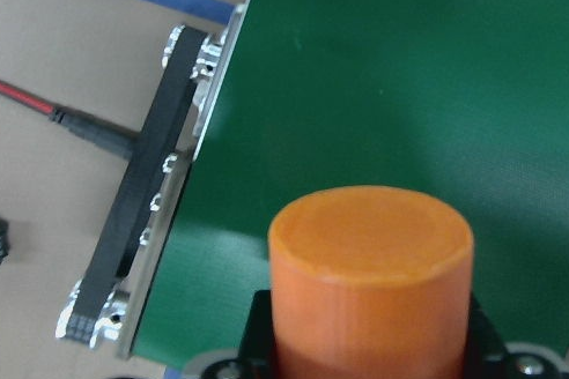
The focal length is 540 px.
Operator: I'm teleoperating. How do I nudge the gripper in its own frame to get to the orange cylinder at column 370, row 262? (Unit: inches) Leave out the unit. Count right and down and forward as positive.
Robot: [0.0, -1.1, -1.1]
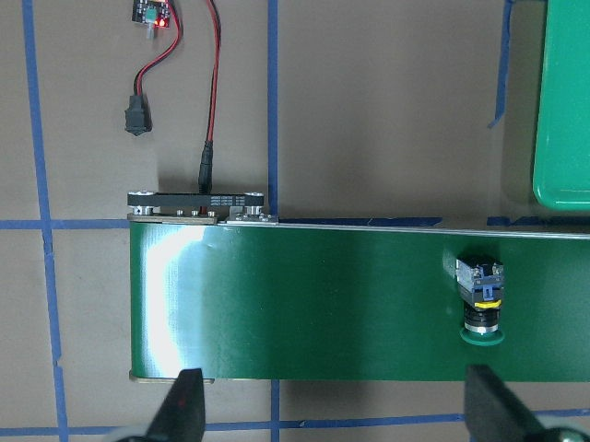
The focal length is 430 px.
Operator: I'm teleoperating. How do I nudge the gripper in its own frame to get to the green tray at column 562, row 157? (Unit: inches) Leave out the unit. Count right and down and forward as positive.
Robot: [10.9, -3.7, 12.7]
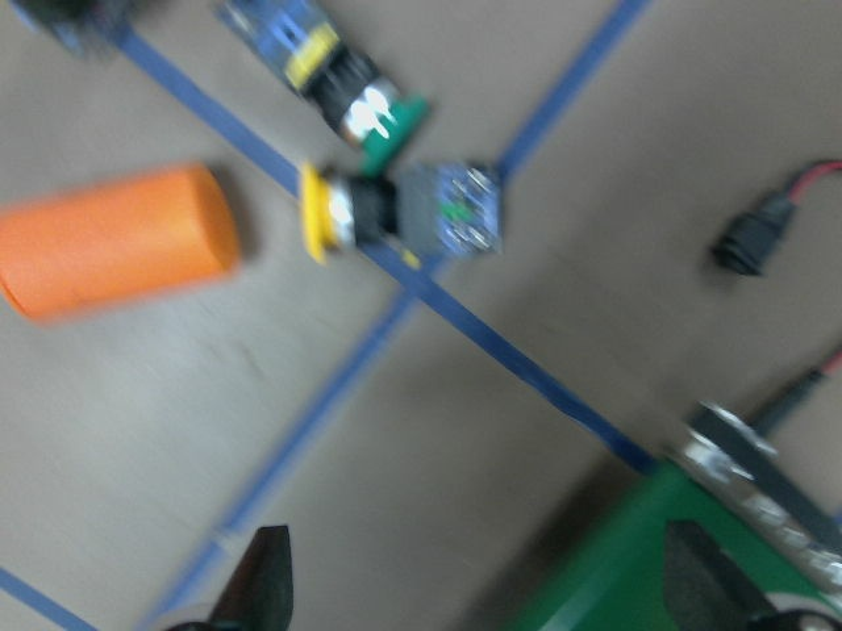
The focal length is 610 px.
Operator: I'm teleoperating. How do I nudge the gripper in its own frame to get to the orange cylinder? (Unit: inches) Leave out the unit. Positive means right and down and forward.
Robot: [-5.1, -3.0, 2.9]
